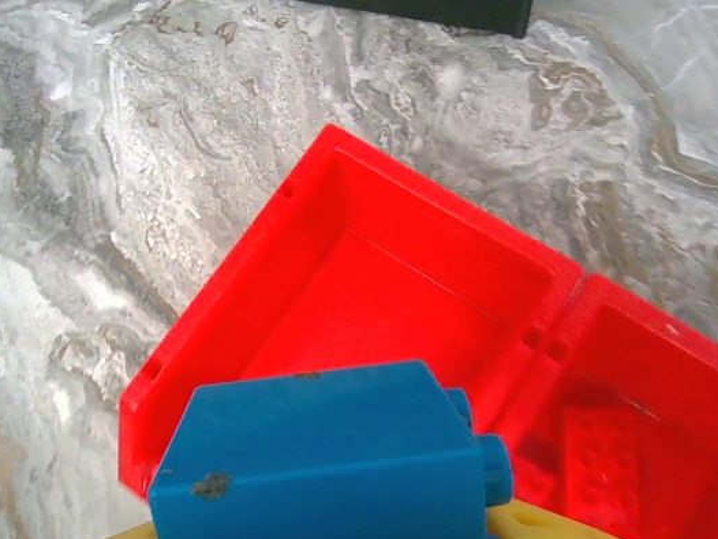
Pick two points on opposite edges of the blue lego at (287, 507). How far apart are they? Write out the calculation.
Physical size: about 4.0 cm
Endpoints: (150, 507), (489, 507)
Size in pixels = 489 - 150 = 339 px
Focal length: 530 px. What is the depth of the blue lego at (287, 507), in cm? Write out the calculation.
Distance from the camera = focal length * physical size / size in pixels = 530 * 4.0 / 339 = 6.3 cm
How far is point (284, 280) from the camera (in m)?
0.255
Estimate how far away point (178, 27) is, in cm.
33.2
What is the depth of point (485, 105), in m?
0.305
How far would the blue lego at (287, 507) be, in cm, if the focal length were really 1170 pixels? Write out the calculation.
Distance from the camera = focal length * physical size / size in pixels = 1170 * 4.0 / 339 = 13.8 cm
